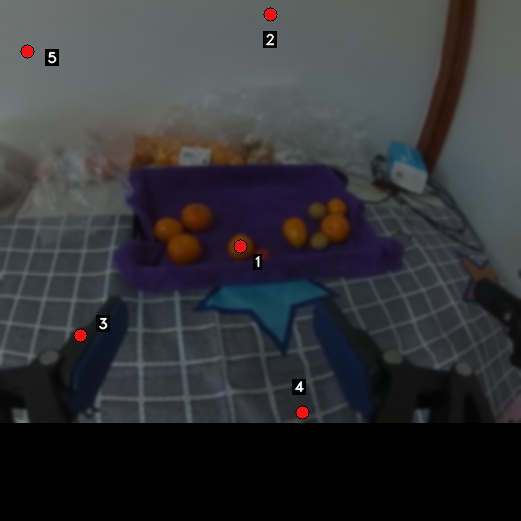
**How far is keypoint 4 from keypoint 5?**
75.0cm

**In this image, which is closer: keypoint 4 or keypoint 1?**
Keypoint 4

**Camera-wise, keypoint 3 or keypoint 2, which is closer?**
Keypoint 3

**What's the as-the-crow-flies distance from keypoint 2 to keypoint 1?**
44.9cm

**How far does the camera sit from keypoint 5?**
34.3cm

